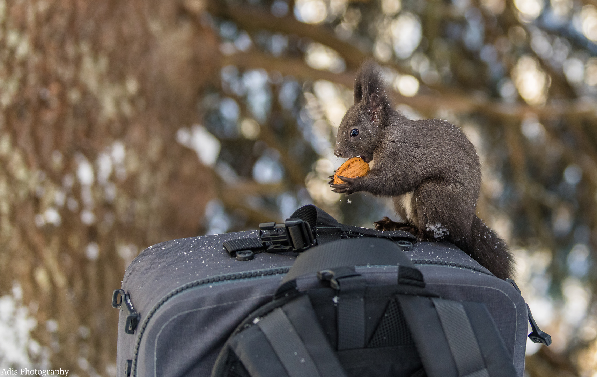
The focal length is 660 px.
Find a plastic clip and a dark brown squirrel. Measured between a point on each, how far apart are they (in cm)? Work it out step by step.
Plastic clip: at (286, 235), depth ≈ 57.8 cm
Dark brown squirrel: at (417, 173), depth ≈ 63.7 cm
Gap across the image ≈ 13.8 cm
Depth gap = 63.7 − 57.8 = 5.9 cm
Distance = √(gap across the image² + depth gap²) = √(13.8² + 5.9²) = 15.0 cm
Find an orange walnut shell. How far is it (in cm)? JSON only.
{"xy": [352, 169], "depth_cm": 67.0}
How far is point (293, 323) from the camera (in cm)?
49.0
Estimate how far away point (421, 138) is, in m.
0.654
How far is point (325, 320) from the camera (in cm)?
50.8
